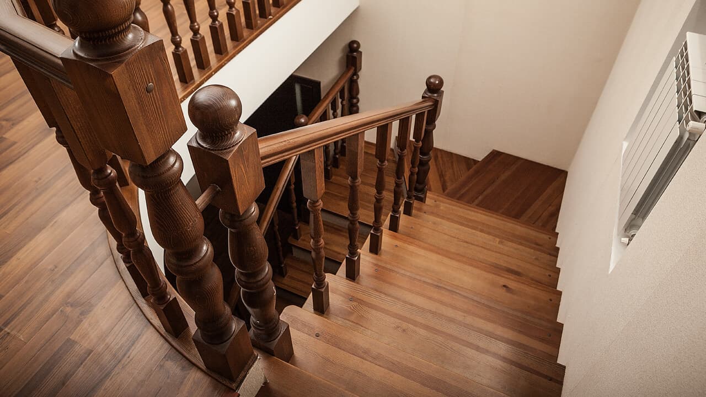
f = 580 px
<question>Could a parallel gripper set to 19 centimetres close around the dark brown wooden post at <237, 206>? (yes/no)</question>
<answer>Yes</answer>
